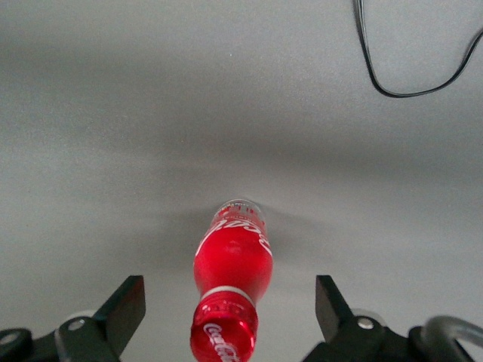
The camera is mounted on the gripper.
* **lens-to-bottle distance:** 15 cm
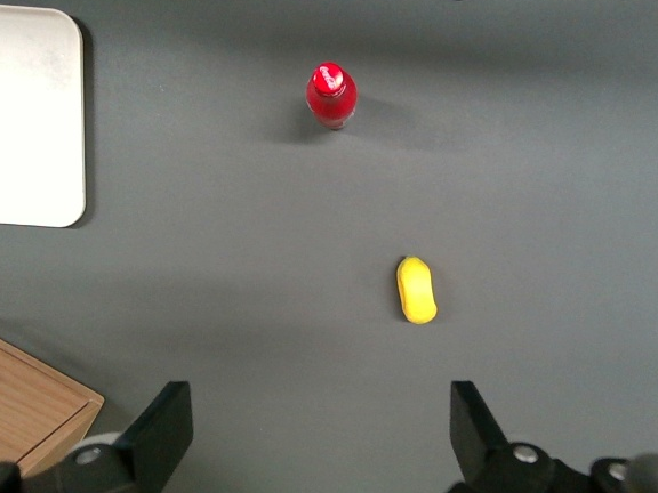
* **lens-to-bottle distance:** 38 cm
